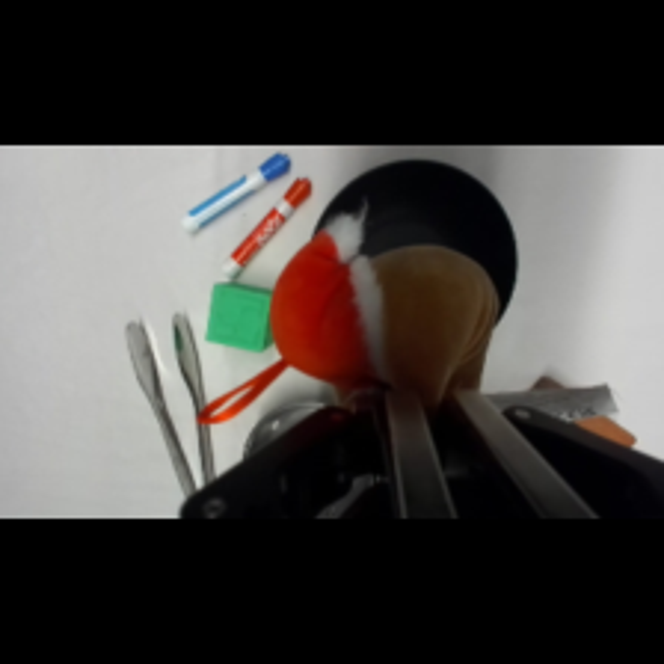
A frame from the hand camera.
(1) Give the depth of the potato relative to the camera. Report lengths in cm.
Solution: not visible
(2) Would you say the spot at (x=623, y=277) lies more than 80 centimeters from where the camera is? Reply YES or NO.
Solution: NO
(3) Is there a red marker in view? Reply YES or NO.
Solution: YES
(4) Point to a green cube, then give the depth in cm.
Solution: (x=238, y=315), 33.8 centimeters
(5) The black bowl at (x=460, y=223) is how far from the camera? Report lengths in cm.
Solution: 34.0
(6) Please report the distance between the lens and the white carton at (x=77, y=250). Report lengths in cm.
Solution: can't see any white carton
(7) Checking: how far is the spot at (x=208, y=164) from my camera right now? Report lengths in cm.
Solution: 36.8
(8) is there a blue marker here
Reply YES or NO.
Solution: YES
